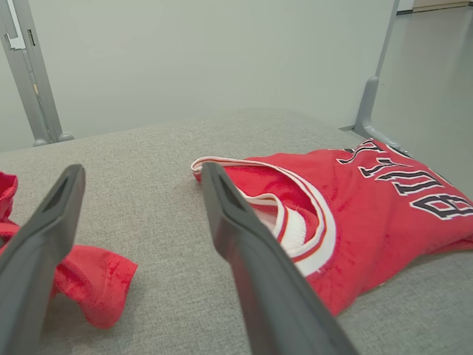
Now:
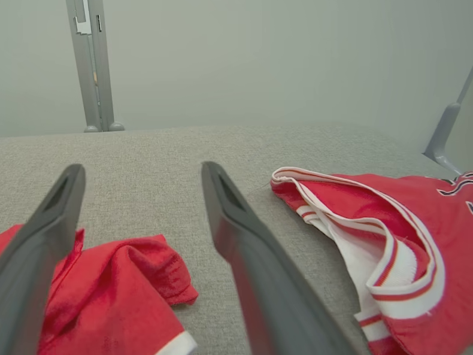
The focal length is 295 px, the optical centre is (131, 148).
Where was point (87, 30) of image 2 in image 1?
[20, 45]
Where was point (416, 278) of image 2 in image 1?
[305, 241]
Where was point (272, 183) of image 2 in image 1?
[194, 173]
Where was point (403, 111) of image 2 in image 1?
[328, 89]
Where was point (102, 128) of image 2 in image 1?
[51, 139]
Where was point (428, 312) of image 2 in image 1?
[318, 270]
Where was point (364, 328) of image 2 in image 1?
hidden
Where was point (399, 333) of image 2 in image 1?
hidden
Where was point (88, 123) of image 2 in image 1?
[35, 137]
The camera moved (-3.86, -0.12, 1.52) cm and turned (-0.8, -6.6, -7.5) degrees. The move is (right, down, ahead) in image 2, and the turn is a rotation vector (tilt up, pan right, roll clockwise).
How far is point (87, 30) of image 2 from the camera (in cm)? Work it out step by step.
In image 1: (20, 45)
Lens distortion: small
With the camera's turn undone = (20, 45) rotated by (0.8, 6.6, 7.5) degrees = (71, 33)
Disparity in x = 71 - 87 = -16 px
Pixels from centre = 71 - 131 = -60 px
Depth = (focal length * move right - pixels from centre * move ahead) / disparity = (295 * (-3.86) - (-60) * 1.52) / (-16) = (-1138.7 - (-91.2)) / (-16) = -1047.5 / (-16) = 65.5 cm
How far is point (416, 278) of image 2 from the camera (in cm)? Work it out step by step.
In image 1: (305, 241)
Lens distortion: too large to triangulate
Depth by eye: about 16.5 cm
